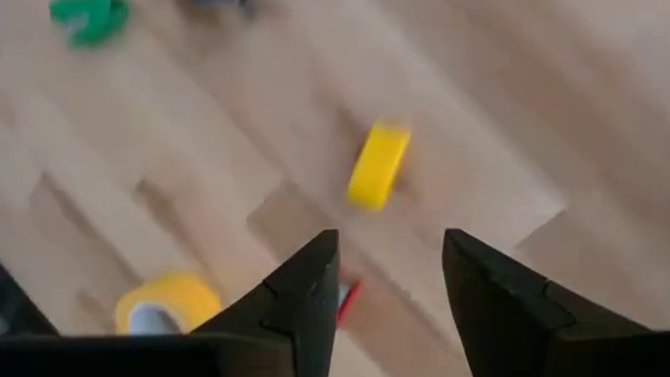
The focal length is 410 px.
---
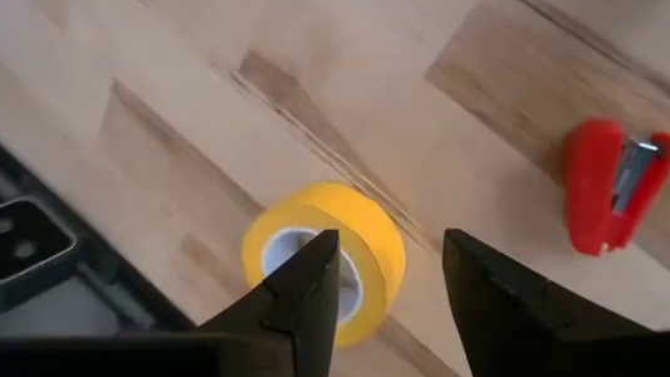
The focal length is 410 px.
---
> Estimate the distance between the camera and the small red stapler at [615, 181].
11.3 centimeters
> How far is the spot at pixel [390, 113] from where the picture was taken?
15.0 centimeters
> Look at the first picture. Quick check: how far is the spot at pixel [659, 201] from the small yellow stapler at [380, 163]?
12.1 centimeters
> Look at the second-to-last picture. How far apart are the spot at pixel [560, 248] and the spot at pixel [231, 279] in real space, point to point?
18.1 centimeters
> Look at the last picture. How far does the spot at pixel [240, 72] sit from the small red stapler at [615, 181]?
14.1 centimeters
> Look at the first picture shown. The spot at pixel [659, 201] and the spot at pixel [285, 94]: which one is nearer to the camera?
The spot at pixel [659, 201]
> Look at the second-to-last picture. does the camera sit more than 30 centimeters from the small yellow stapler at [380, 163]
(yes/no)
No
